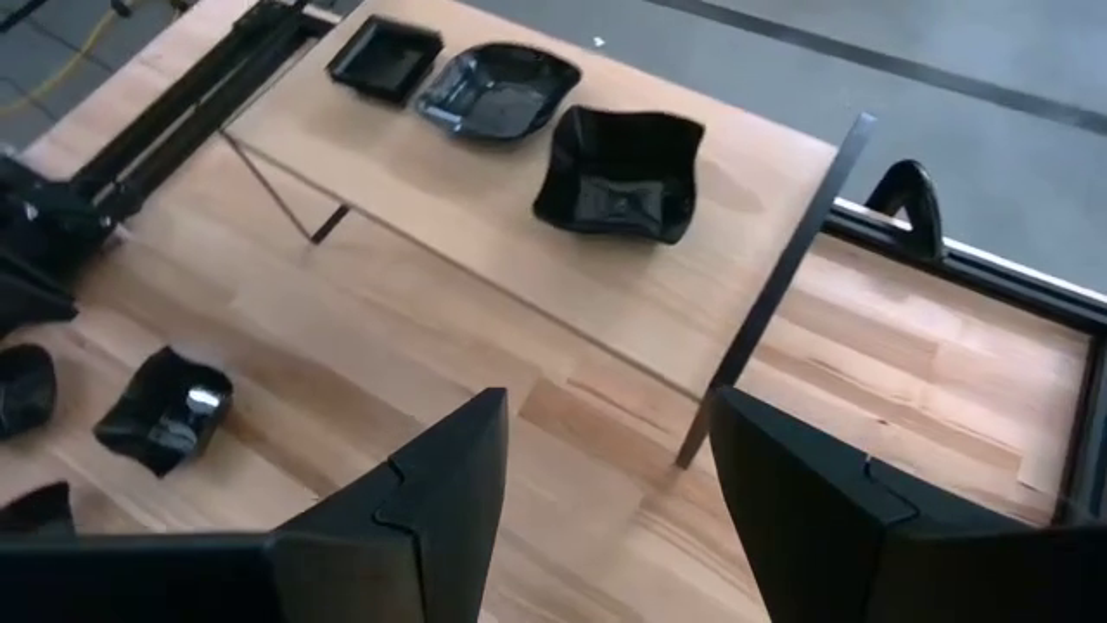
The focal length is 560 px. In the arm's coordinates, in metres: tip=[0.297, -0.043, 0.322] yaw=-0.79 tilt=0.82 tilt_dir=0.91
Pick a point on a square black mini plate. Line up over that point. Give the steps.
Square black mini plate: at (383, 63)
Where the gripper would land: (641, 535)
Offset right in the image ≈ -0.167 m
Offset up in the image ≈ 0.306 m
Image right, in the arm's axes = (cos(yaw), sin(yaw)) = (cos(-0.79), sin(-0.79)) = (0.704, -0.710)
Image up, in the arm's axes = (-sin(yaw), cos(yaw)) = (0.710, 0.704)
Move = offset right · image right + offset up · image up = -0.167 · (0.704, -0.710) + 0.306 · (0.710, 0.704) = (0.100, 0.334) m
Target = tip + move = (0.297, -0.043) + (0.100, 0.334) = (0.397, 0.291) m
Distance to move = √(0.100² + 0.334²) = 0.349 m
Lined up before the move (within 0.02 m)? 0.349 ≥ 0.02, so no
